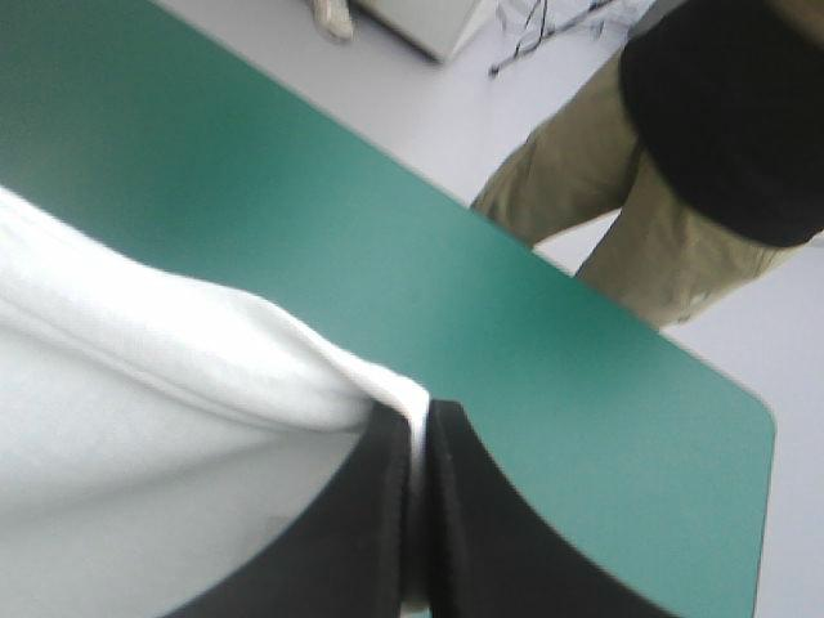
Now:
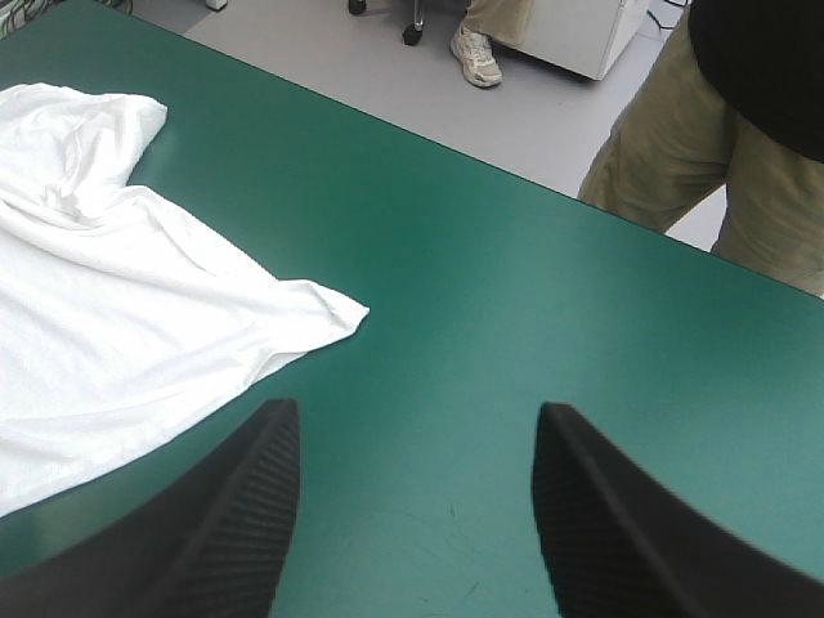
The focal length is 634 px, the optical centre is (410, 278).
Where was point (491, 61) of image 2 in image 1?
[345, 13]
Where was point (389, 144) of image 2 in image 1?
[258, 97]
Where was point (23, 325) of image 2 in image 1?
out of view
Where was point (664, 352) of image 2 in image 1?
[511, 358]
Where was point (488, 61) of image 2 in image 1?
[342, 13]
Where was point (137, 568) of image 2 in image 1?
on the gripper
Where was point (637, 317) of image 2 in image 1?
[491, 321]
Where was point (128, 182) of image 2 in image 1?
out of view
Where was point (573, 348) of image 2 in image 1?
[431, 347]
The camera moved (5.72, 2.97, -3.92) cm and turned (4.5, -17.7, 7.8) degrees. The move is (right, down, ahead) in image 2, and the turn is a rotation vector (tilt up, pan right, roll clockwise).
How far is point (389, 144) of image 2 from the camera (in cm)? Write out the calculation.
Match in image 1: (258, 97)
Lens distortion: small
Without the rotation = (258, 97) rotated by (-4.5, 17.7, -7.8) degrees = (439, 163)
Shift in x = 439 - 389 = 50 px
Pixels from centre = 439 - 410 = 29 px
Depth = (focal length * move right - pixels from centre * move ahead) / shift = (634 * 5.72 - 29 * (-3.92)) / 50 = (3626.48 - (-113.68)) / 50 = 3740.16 / 50 = 74.8 cm
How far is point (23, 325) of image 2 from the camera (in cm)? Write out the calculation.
Match in image 1: out of view, so can't triangulate
Depth by eye ~ 57.6 cm
